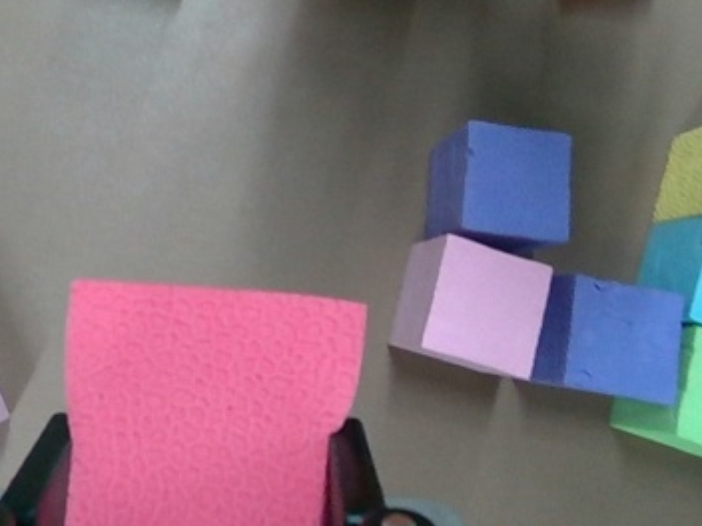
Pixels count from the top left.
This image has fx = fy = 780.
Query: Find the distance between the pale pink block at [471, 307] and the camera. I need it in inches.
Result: about 16.0 in
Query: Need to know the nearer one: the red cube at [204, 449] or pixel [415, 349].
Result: the red cube at [204, 449]
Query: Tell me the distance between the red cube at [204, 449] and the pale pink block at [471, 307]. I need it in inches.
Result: about 10.9 in
